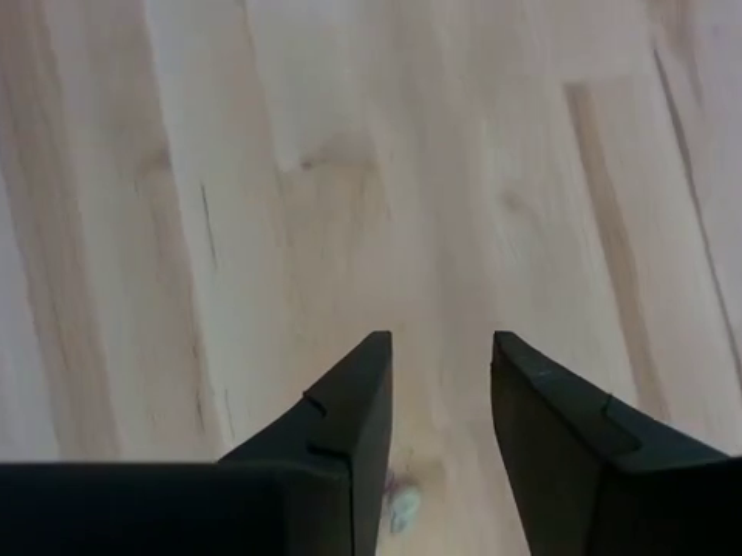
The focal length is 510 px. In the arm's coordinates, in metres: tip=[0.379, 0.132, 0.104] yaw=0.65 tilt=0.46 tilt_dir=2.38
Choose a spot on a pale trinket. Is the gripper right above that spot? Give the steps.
Pale trinket: pixel (402, 504)
Spot straight below the gripper: (448, 344)
Offset right in the image ≈ -0.019 m
Offset up in the image ≈ -0.066 m
Image right, in the arm's axes = (cos(yaw), sin(yaw)) = (cos(0.65), sin(0.65)) = (0.796, 0.605)
Image up, in the arm's axes = (-sin(yaw), cos(yaw)) = (-0.605, 0.796)
Move = offset right × image right + offset up × image up = -0.019 × (0.796, 0.605) + (-0.066) × (-0.605, 0.796) = (0.025, -0.064) m
New position = tip + move = (0.379, 0.132) + (0.025, -0.064) = (0.404, 0.068) m
Length of the move = √(0.025² + (-0.064)²) = 0.069 m
Lined up (within 0.02 m)? 0.069 ≥ 0.02, so no
